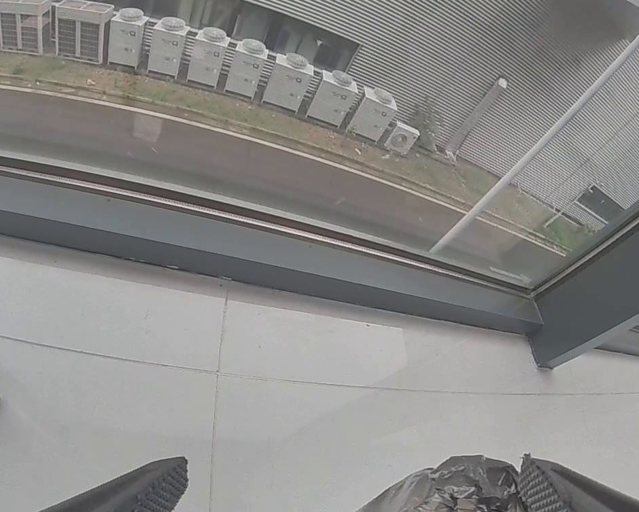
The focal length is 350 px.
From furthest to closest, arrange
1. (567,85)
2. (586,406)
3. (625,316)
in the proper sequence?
(586,406), (625,316), (567,85)

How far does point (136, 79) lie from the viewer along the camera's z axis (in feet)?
1.221

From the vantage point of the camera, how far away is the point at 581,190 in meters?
0.503

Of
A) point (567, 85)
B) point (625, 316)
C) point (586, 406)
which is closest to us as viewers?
point (567, 85)

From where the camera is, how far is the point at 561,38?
32.0cm

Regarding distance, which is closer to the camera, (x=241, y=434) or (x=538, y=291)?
(x=241, y=434)

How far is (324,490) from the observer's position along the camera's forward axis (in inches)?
14.78

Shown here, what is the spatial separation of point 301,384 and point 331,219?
10.39 inches

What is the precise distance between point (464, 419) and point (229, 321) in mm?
407

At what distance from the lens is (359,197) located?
0.537 meters

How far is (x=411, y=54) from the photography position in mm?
360

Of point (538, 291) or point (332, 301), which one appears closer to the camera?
point (332, 301)

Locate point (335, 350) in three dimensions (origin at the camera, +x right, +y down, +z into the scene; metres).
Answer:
(0.023, 0.138, 0.504)

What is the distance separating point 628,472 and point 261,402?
3.035 feet

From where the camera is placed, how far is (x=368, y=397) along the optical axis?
0.477 metres

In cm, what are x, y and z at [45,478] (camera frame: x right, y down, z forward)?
(-29.2, 22.1, 27.0)

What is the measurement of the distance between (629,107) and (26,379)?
0.841 metres

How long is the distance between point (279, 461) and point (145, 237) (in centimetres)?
32.9

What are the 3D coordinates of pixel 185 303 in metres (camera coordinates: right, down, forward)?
(-0.180, 0.061, 0.458)

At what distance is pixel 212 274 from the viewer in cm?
49.3

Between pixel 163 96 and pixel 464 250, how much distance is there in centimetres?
55.3

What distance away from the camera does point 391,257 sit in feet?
1.955
